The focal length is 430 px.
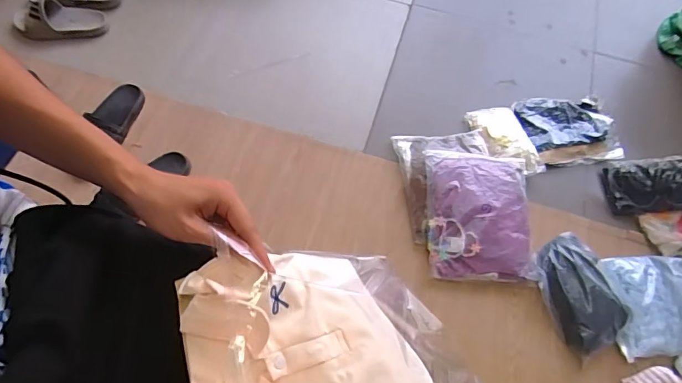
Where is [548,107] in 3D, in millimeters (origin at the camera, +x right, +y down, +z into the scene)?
(581, -234, 1214)

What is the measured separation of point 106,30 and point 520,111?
1.235 metres

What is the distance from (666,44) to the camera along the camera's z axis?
4.402ft

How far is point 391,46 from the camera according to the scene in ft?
4.428

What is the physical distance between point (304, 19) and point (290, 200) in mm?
616

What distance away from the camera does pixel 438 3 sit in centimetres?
141.4

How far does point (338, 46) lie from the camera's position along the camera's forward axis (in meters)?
1.321

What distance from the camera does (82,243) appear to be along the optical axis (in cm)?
39.9

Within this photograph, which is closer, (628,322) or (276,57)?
(628,322)

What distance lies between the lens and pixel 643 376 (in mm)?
919

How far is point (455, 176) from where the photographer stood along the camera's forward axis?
106.3cm

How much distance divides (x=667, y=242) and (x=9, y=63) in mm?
1311

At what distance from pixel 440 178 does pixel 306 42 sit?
601mm

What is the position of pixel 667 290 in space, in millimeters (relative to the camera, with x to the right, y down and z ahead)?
(763, 231, 1014)

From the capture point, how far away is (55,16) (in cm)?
126.1

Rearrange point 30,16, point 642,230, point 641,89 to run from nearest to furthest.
point 642,230 → point 30,16 → point 641,89

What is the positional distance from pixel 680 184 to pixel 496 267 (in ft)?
1.613

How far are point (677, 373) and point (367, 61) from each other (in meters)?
1.089

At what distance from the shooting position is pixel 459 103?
1.263 metres

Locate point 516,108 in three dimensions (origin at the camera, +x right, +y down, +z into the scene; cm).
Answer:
(49.6, -23.4, 123.0)

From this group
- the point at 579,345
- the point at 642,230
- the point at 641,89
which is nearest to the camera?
the point at 579,345

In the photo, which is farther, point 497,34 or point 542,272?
point 497,34

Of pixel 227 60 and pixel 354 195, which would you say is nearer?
pixel 354 195
